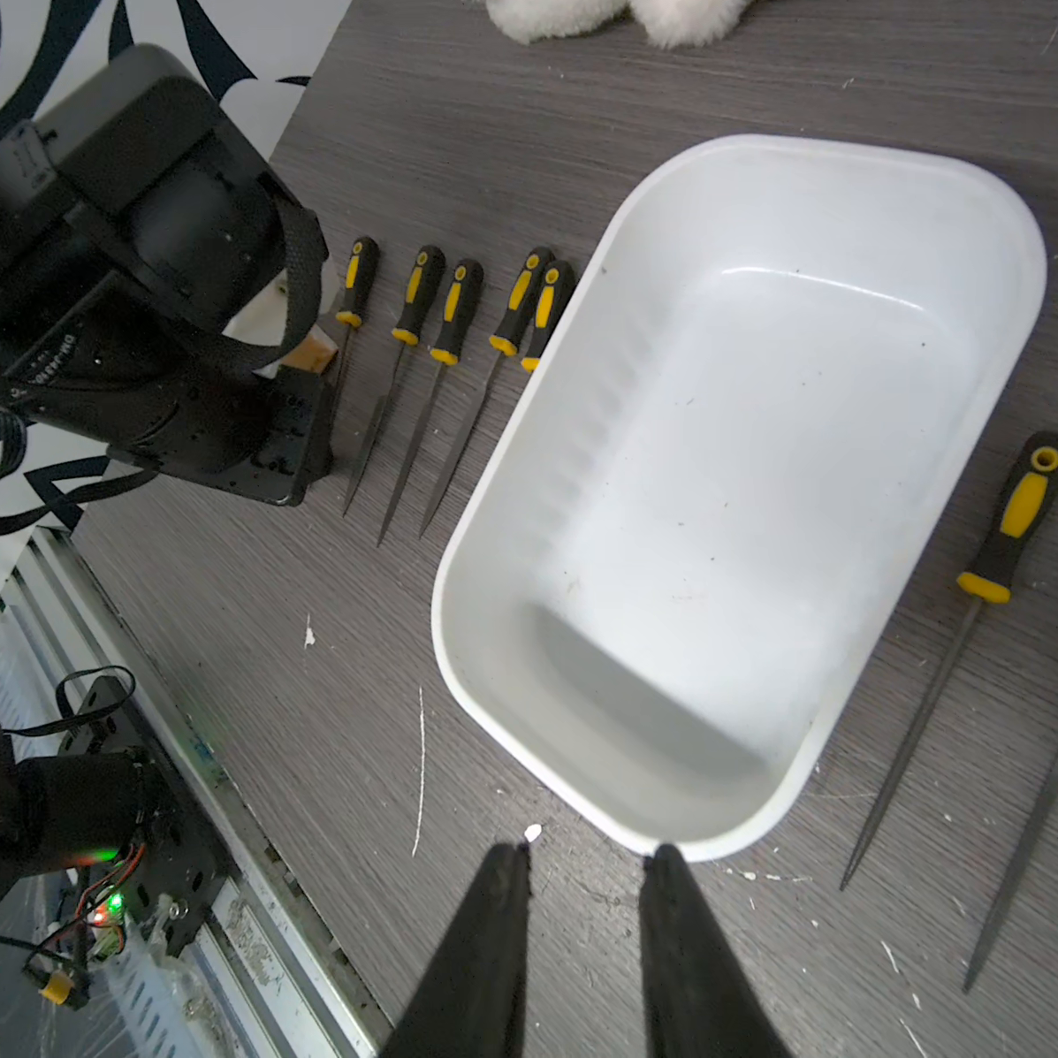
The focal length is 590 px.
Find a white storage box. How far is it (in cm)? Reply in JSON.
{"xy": [745, 426], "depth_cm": 27.5}
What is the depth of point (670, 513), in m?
0.282
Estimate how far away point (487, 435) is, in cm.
35.2
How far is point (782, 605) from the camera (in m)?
0.251
